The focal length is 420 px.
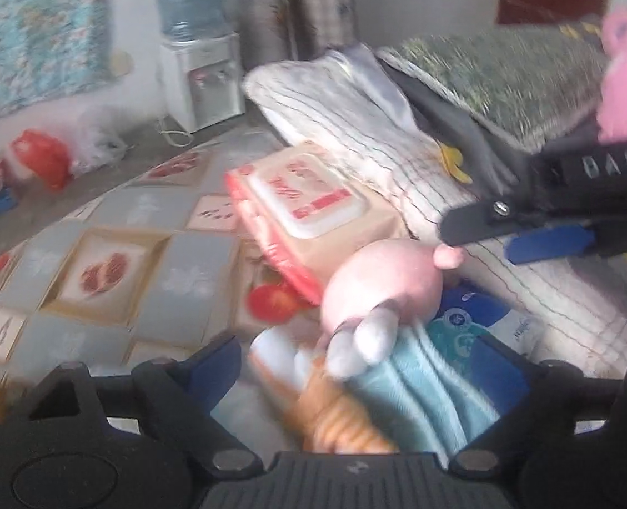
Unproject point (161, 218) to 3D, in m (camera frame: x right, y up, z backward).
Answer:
(-0.176, 0.040, -0.455)

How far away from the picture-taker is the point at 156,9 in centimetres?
137.8

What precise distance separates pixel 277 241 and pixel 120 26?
1.521 meters

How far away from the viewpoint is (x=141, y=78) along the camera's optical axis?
1.530m

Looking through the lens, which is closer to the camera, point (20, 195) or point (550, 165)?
point (550, 165)

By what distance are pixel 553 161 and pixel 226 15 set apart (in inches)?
64.96

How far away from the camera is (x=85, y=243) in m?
0.430

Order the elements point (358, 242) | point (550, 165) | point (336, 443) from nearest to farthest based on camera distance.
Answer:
point (550, 165) → point (336, 443) → point (358, 242)

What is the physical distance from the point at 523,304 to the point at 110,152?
158.4 centimetres

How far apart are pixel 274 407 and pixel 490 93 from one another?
0.475 metres

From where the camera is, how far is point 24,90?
1.238 metres

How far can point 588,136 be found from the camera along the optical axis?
19.85 inches

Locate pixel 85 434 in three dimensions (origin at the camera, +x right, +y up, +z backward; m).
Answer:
(-0.043, -0.033, -0.063)

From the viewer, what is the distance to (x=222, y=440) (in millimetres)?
69

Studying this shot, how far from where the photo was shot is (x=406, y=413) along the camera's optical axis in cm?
22.9

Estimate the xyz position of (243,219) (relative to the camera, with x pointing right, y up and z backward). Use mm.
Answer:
(-71, 35, -417)

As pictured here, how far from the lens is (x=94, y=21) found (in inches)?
49.43

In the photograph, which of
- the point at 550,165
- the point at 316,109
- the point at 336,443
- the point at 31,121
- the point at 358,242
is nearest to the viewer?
the point at 550,165

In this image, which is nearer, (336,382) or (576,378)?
(576,378)

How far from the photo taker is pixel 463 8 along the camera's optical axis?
2.135 metres

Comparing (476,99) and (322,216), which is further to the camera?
(476,99)

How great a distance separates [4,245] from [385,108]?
4.615 ft

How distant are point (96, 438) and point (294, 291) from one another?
0.310m
